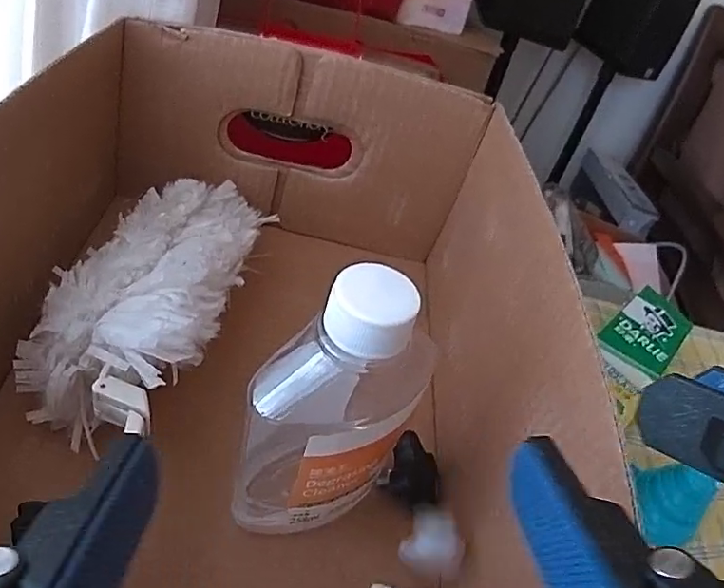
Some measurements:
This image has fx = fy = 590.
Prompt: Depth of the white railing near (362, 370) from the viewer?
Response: Not in the image.

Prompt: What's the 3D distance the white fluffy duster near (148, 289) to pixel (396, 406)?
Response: About 130 millimetres.

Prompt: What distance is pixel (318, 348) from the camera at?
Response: About 192 millimetres.

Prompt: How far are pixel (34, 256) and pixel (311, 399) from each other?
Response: About 188 millimetres.

